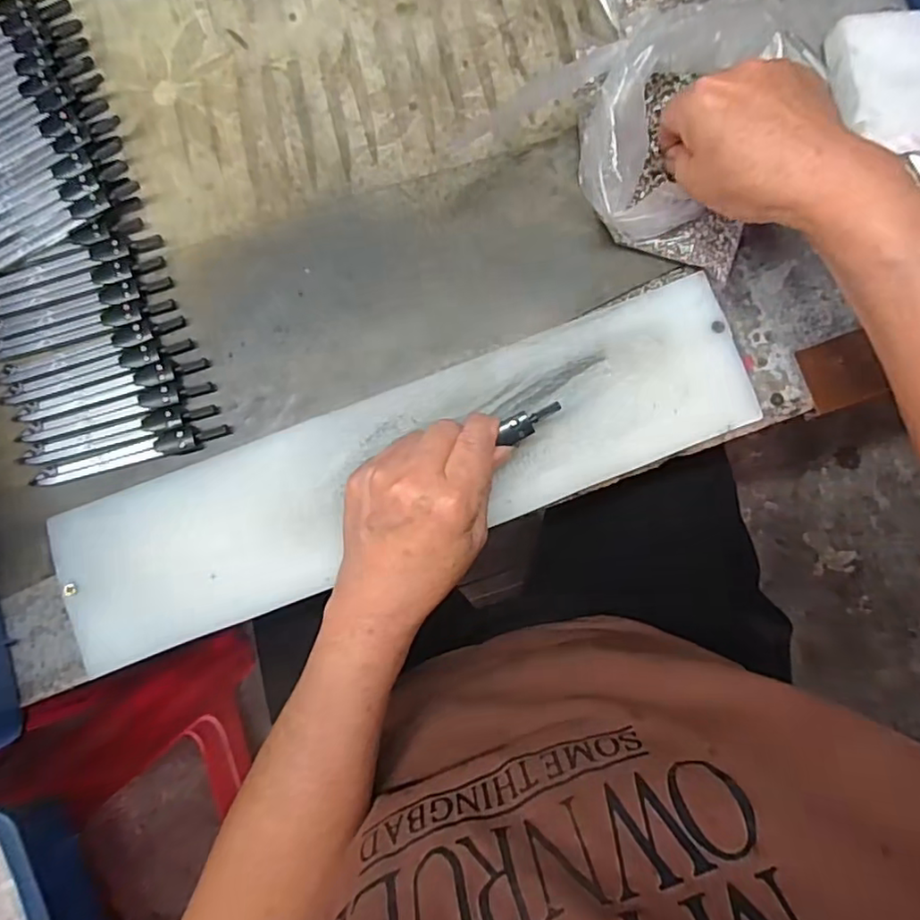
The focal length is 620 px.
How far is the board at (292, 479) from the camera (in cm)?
35.1
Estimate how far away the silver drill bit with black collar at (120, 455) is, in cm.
36.2
